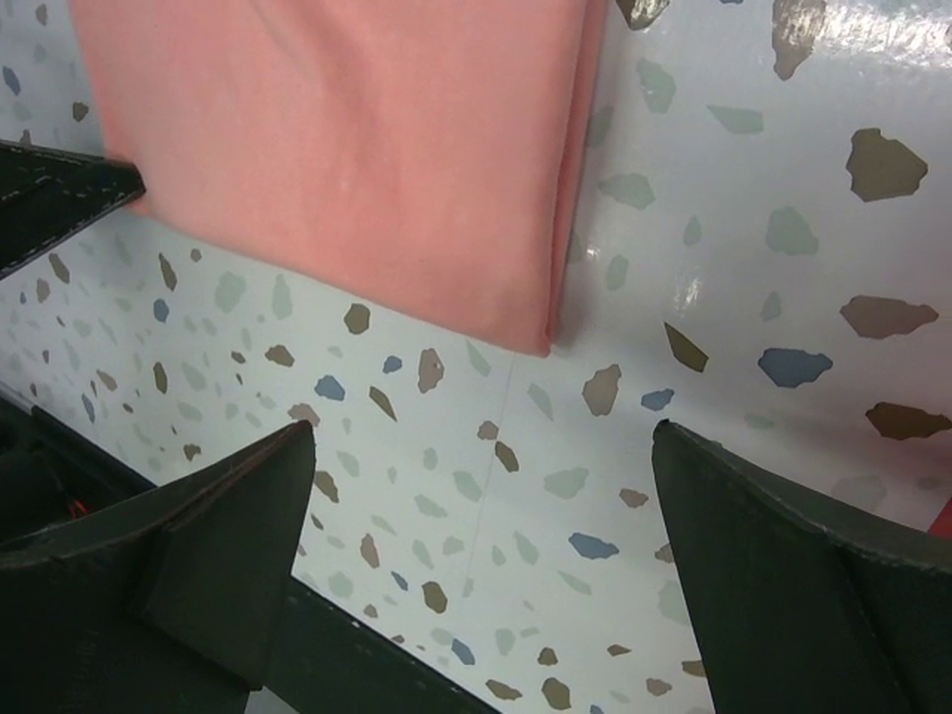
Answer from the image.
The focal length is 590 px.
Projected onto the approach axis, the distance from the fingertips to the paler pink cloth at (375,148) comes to 0.11 m.
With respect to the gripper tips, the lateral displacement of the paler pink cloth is 0.04 m left.
